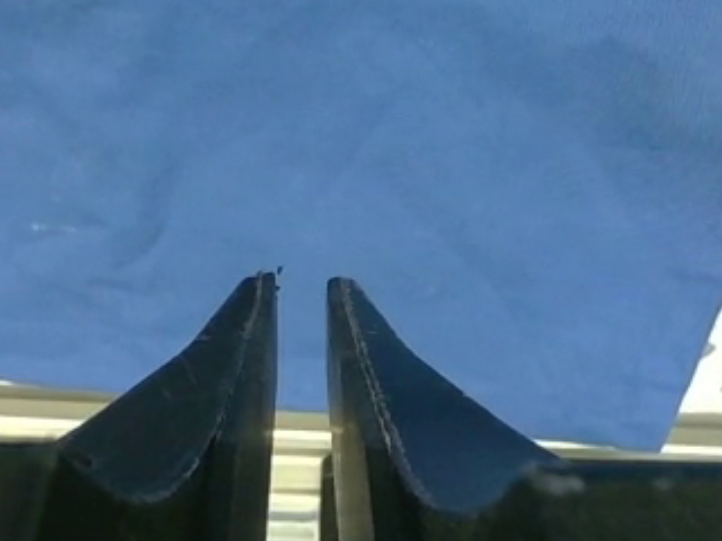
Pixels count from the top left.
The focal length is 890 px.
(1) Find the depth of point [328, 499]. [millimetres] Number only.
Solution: 362
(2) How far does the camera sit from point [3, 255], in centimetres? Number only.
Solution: 27.4
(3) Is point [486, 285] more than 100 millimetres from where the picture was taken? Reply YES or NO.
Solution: YES
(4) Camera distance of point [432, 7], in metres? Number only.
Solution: 0.206
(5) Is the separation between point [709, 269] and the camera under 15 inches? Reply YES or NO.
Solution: YES
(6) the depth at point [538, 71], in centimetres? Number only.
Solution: 22.1
